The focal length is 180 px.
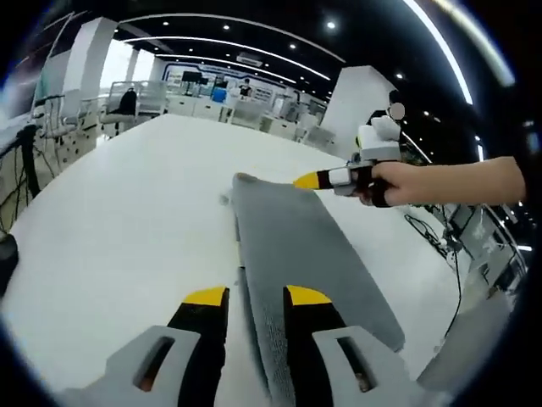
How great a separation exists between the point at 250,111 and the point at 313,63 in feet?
10.834

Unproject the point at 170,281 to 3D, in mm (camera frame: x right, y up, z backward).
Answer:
(-91, -75, -147)

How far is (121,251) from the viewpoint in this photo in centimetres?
14.7

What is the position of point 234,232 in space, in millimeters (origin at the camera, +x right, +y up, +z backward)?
(-40, -36, -238)

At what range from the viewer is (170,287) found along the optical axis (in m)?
0.142

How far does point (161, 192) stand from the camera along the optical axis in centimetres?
25.7

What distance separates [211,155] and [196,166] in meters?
0.094

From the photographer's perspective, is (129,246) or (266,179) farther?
(266,179)

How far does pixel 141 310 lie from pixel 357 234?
0.388 m

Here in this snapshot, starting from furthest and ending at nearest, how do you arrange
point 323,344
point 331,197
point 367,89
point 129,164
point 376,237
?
1. point 367,89
2. point 331,197
3. point 376,237
4. point 129,164
5. point 323,344

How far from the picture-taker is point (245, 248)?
0.677 ft

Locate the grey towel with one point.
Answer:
[305,246]

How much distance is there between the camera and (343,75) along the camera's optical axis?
3.170 metres

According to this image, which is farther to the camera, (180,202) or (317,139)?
(317,139)

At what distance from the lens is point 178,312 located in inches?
2.79

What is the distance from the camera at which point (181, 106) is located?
7.021 ft

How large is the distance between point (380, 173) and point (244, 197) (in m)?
0.218

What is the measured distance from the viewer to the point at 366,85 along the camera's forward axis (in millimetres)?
2487
